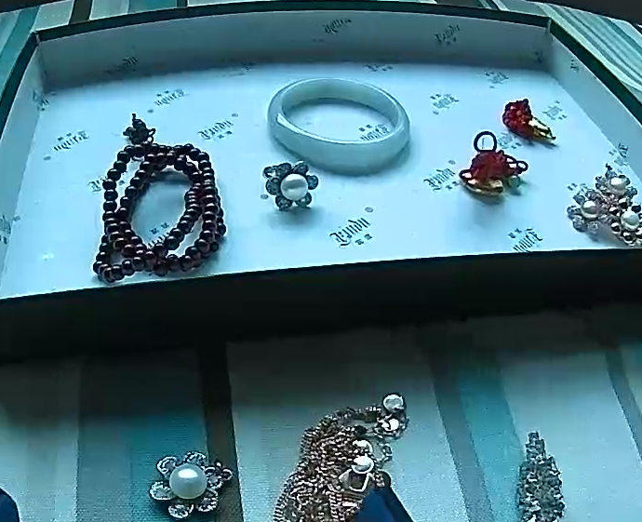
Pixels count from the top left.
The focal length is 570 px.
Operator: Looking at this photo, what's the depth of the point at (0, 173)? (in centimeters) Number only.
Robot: 21.7
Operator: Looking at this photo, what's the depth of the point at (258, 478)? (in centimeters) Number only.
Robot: 15.9
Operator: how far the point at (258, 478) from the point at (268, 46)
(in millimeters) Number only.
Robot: 256
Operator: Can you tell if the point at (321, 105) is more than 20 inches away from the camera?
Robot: no
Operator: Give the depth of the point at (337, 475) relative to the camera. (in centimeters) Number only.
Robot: 16.0
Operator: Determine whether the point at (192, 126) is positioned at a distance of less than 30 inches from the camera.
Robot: yes
